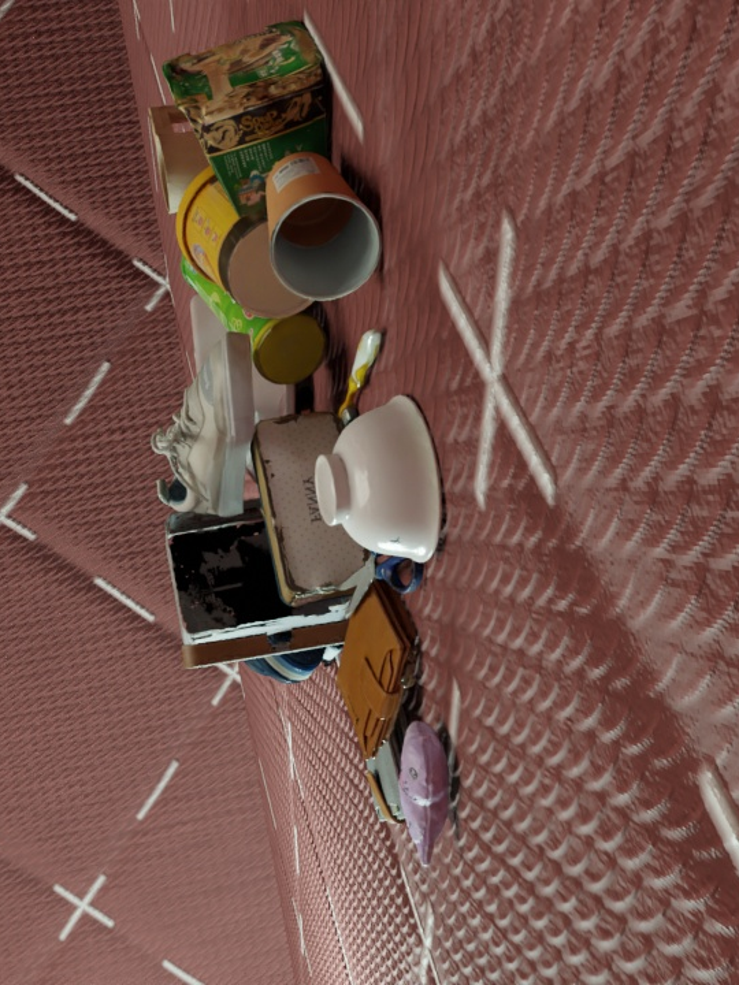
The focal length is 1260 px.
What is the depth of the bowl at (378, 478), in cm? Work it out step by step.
Opposite edges: (395, 395), (396, 557)
Actual size ~ 11.3 cm
Apparent size = sqrt((396 - 395)**2 + (557 - 395)**2) = 162 px
Depth = focal length * actual size / apparent size = 1260 * 11.3 / 162 = 87.9 cm
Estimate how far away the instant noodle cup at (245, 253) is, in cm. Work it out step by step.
Opposite edges: (181, 197), (301, 312)
Actual size ~ 14.2 cm
Apparent size = sqrt((301 - 181)**2 + (312 - 197)**2) = 166 px
Depth = focal length * actual size / apparent size = 1260 * 14.2 / 166 = 107.8 cm
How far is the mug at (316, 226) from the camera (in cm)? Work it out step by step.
Opposite edges: (317, 153), (317, 302)
Actual size ~ 10.8 cm
Apparent size = 302 - 153 = 149 px
Depth = focal length * actual size / apparent size = 1260 * 10.8 / 149 = 91.3 cm
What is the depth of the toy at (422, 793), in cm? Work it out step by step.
Opposite edges: (423, 721), (423, 864)
Actual size ~ 11.1 cm
Apparent size = 864 - 721 = 143 px
Depth = focal length * actual size / apparent size = 1260 * 11.1 / 143 = 97.8 cm
